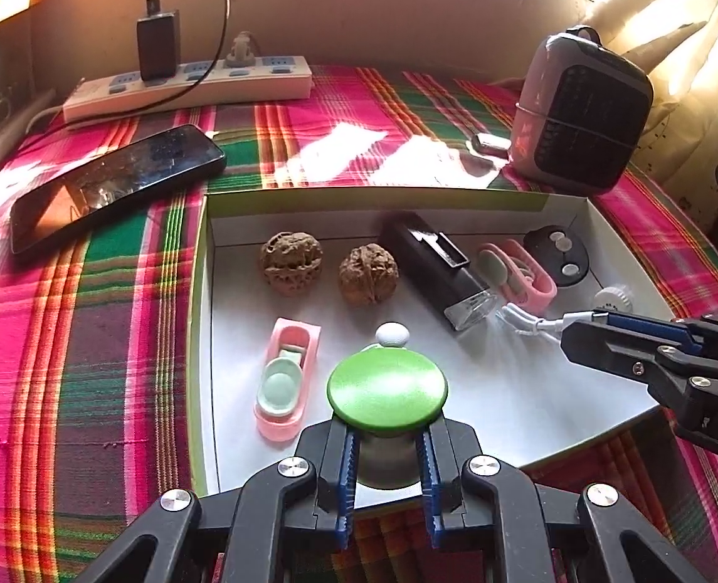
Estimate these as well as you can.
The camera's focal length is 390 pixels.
Q: Work out how far the black oval case @ x=558, y=253 is from the black light @ x=439, y=269. Report lengths in centimetres. No need to be exact. Say it as you would aloud.
A: nine centimetres
Q: Work out how far the small heater @ x=583, y=118 is from the camera's viewpoint. Report lengths in centimetres. No need to be exact. Say it as you would aloud.
A: twenty-four centimetres
Q: Tell me the distance between the small heater @ x=583, y=118 and the green knob @ x=387, y=386. Report lengths in centimetres. No need to be exact. Say it as you would aloud.
A: twenty-seven centimetres
Q: Distance, the phone @ x=116, y=187 to the tray @ x=511, y=394? Report lengths in centimetres. No need to be exact. Say it as you would aloud.
A: twenty-six centimetres
Q: Okay, the spot at pixel x=494, y=494 versus the black oval case @ x=558, y=253: which one's closer to the camera?
A: the spot at pixel x=494, y=494
Q: Order the green knob @ x=387, y=386 and the power strip @ x=244, y=88 by distance to the camera: which is closest?
A: the green knob
